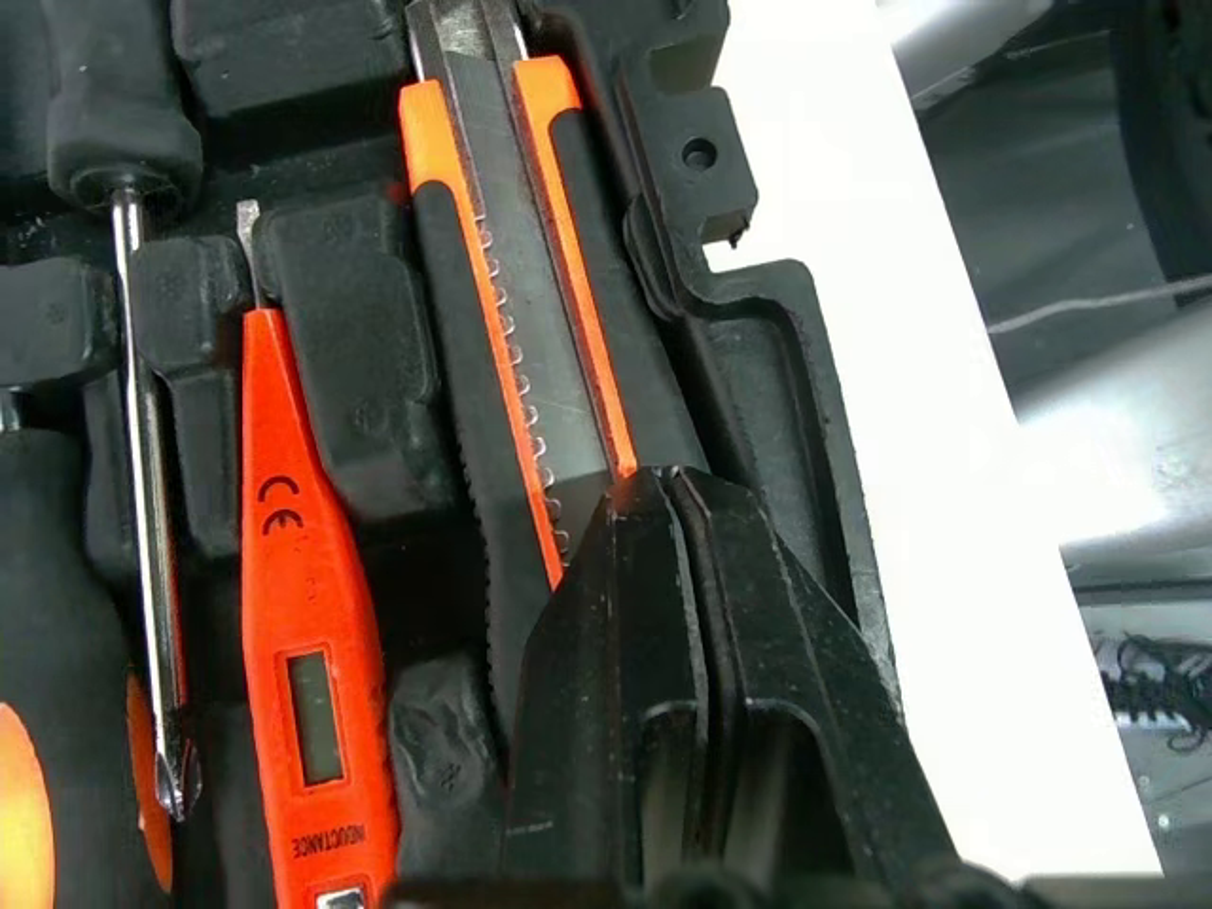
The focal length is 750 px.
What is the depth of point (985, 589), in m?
0.116
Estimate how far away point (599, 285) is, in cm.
10.7
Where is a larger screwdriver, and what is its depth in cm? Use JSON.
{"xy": [124, 146], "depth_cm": 11.0}
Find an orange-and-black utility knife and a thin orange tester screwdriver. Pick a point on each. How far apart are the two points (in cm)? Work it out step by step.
Orange-and-black utility knife: pixel (561, 389), depth ≈ 10.6 cm
Thin orange tester screwdriver: pixel (313, 658), depth ≈ 9.7 cm
Offset across the image ≈ 4.8 cm
Depth offset = 10.6 − 9.7 = 0.9 cm
Total distance = √(offset across the image² + depth offset²) = √(4.8² + 0.9²) = 4.9 cm
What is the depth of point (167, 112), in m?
0.112
